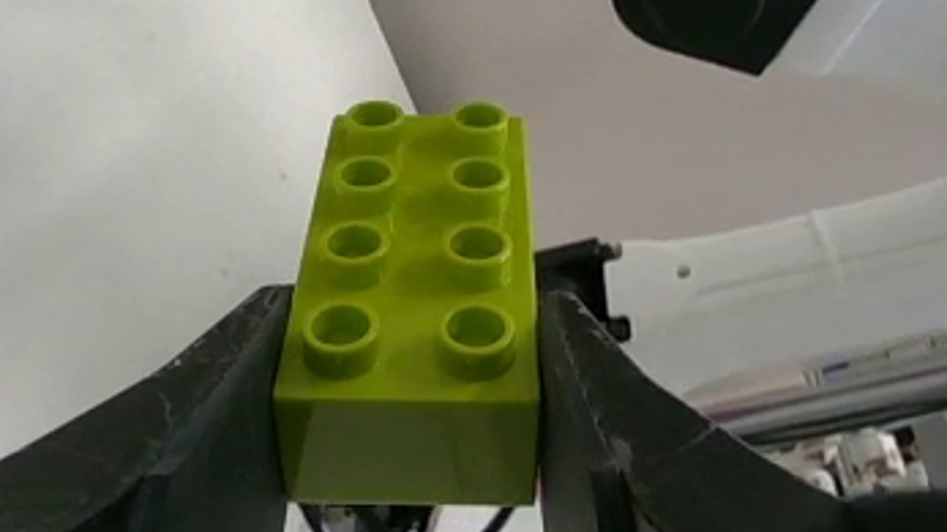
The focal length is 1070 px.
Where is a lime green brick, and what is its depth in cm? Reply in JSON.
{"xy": [408, 369], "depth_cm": 12.8}
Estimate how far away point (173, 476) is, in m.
0.08
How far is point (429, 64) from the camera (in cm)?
79.6
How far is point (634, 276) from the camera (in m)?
0.49
